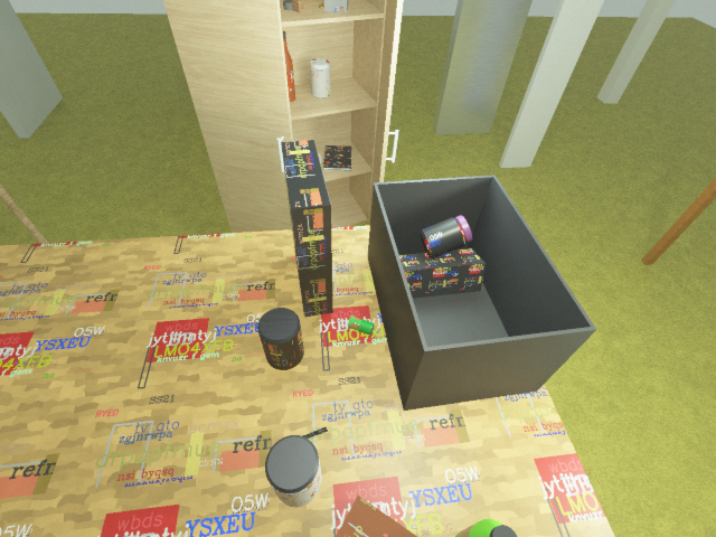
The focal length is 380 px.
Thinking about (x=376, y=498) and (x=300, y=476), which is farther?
(x=376, y=498)

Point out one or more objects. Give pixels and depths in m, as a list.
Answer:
- box [310, 225]: 0.609 m
- battery [360, 324]: 0.766 m
- can [281, 338]: 0.642 m

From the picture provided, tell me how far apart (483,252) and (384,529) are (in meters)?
0.579

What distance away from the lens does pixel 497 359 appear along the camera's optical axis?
1.878ft

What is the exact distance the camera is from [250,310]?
0.808m

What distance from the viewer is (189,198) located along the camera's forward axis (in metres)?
2.013

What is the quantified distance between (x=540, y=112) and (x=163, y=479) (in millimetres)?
2291

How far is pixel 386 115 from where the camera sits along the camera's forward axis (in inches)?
46.35

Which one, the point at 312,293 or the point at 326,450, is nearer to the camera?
the point at 326,450

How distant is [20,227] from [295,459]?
81.64 inches

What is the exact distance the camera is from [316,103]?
1461 millimetres

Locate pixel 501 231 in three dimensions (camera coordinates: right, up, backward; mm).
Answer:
(296, 77, -774)

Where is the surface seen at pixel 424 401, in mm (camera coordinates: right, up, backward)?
(116, -232, -658)

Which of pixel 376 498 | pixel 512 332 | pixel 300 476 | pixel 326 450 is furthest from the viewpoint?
pixel 512 332

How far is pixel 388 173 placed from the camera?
7.315 feet

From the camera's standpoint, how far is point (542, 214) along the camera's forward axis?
80.38 inches

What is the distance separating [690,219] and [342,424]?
1.783 meters

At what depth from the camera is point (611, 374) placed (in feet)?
4.710
